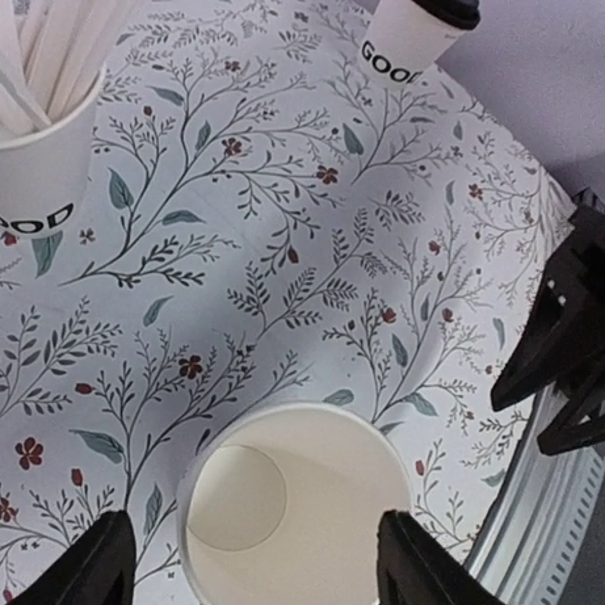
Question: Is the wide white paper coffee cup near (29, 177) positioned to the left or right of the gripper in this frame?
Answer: Left.

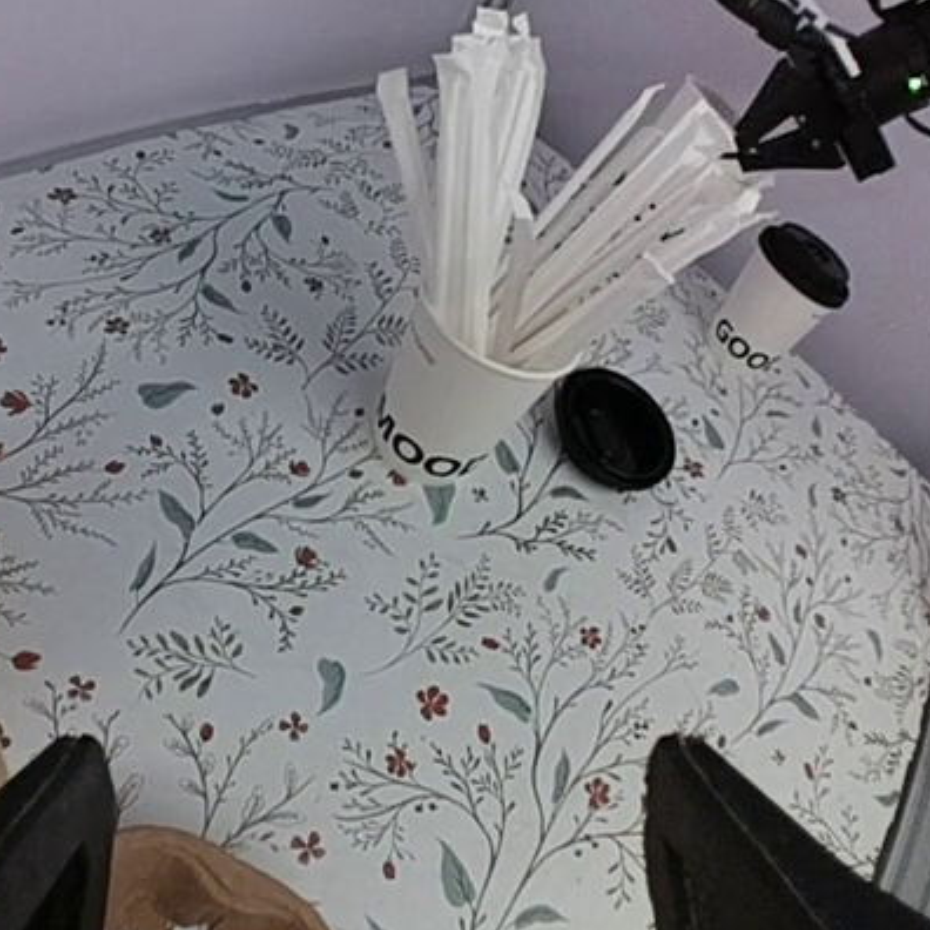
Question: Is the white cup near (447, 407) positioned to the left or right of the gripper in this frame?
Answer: Right.

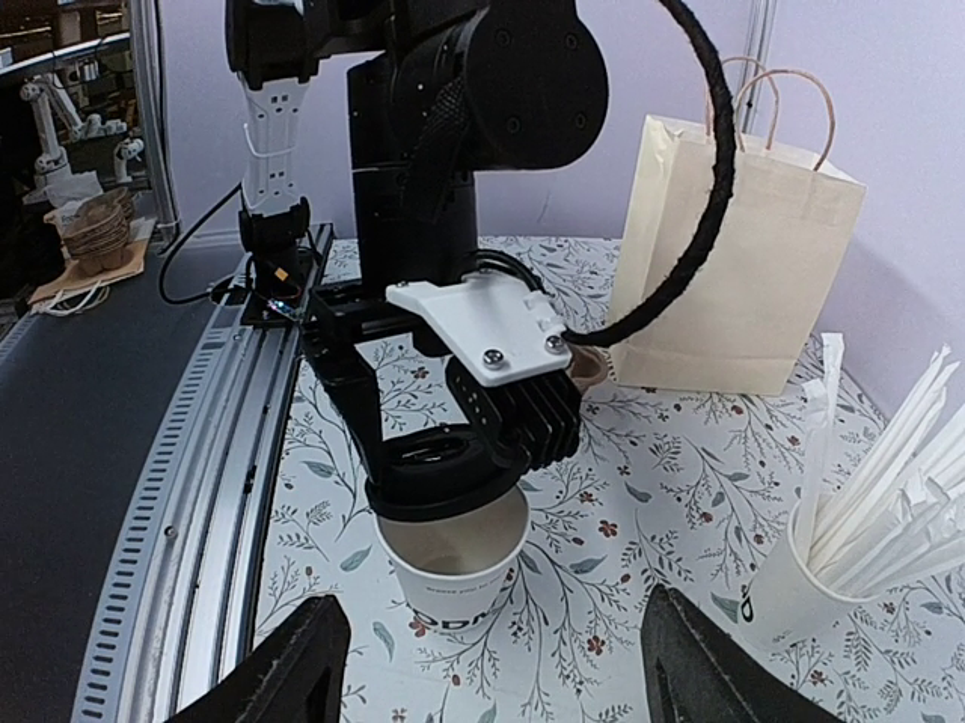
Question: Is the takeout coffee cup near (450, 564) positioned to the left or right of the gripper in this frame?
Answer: Left.

